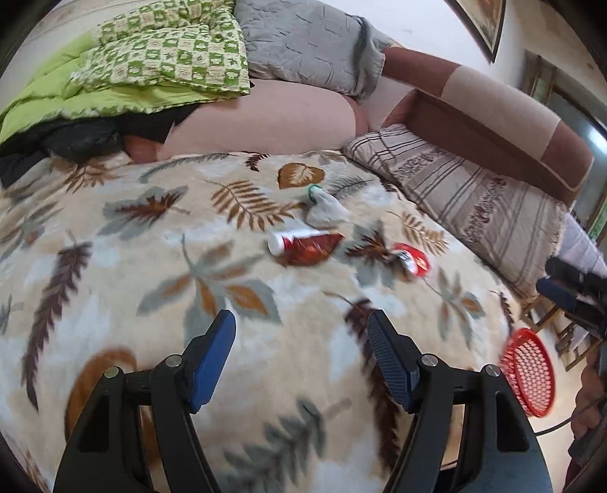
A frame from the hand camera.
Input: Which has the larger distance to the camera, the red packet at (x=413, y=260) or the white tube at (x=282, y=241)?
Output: The red packet.
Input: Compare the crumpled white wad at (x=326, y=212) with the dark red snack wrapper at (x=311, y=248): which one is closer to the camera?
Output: The dark red snack wrapper.
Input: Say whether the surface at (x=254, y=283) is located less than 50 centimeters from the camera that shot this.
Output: Yes.
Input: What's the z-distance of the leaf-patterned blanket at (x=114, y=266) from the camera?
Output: 21.3 centimeters.
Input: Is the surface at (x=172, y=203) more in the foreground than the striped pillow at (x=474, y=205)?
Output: Yes.
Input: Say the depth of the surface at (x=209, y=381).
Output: 7.9 centimeters.
